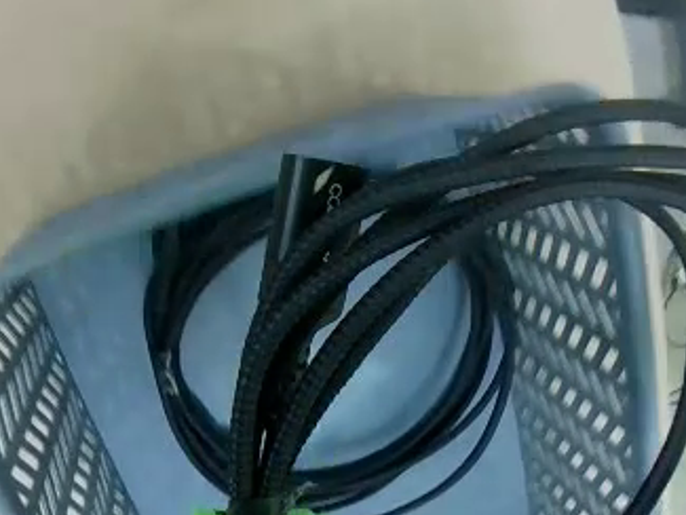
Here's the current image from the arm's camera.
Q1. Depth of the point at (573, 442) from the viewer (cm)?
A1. The camera is 32 centimetres from the point at (573, 442).

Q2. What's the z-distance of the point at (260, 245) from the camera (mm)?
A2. It's roughly 331 millimetres from the lens.

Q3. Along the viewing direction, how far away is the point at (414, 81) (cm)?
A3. About 33 centimetres.

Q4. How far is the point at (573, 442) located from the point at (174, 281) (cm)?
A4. Roughly 19 centimetres in a straight line.

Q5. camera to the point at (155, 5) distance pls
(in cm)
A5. Estimated at 30 centimetres.

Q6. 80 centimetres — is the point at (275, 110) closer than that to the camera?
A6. Yep.

